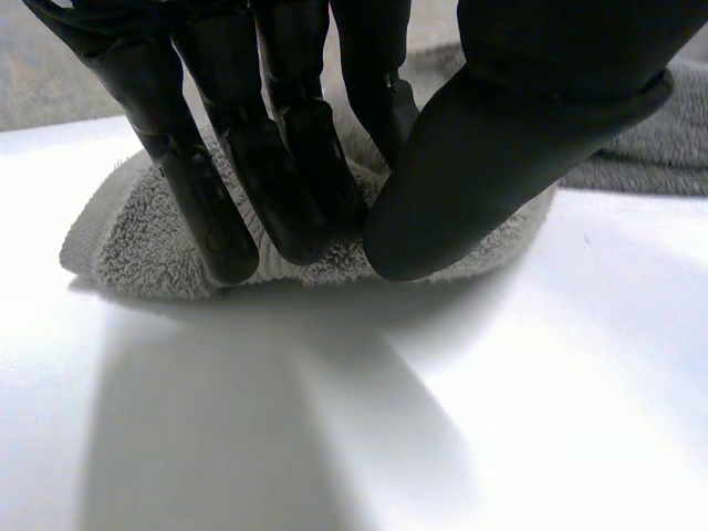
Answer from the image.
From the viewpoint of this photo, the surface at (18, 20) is 0.502 m away.
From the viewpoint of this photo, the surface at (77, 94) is 0.556 m away.
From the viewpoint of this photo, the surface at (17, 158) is 0.450 m away.
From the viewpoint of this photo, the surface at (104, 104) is 0.572 m away.
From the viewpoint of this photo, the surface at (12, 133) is 0.517 m away.
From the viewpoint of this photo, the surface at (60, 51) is 0.530 m away.
